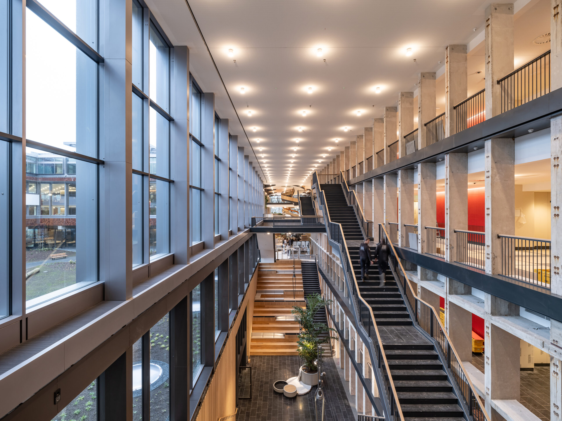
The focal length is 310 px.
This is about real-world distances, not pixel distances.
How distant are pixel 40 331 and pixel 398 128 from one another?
62.5ft

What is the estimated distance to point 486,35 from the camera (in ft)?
29.0

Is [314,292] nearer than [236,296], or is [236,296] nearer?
[236,296]

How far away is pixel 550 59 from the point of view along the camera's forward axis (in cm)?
680

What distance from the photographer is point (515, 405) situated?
8.16m

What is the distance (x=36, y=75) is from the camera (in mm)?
3539

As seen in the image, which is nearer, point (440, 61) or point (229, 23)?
point (229, 23)

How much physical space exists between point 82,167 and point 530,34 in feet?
43.3

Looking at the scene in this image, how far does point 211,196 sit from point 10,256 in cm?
871

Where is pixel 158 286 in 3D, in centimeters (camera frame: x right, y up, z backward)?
(-232, -143, -591)

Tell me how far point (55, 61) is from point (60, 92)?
0.37 m

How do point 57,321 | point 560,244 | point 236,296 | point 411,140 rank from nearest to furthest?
point 57,321
point 560,244
point 411,140
point 236,296

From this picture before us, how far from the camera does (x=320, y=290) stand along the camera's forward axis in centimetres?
2994

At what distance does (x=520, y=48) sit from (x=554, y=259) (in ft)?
27.8

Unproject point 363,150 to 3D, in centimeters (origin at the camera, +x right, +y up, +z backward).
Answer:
(590, 430, -2228)

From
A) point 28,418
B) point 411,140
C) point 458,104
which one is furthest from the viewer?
point 411,140

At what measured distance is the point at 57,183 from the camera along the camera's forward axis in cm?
400

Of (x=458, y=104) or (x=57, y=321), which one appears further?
(x=458, y=104)

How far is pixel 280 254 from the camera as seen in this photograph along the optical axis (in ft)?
127

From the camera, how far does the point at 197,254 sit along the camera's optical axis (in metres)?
10.2

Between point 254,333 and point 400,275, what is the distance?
14.8 m

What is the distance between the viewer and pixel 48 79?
3.78 meters

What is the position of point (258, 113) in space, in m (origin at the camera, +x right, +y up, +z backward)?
(-1.21, 5.28, -17.05)
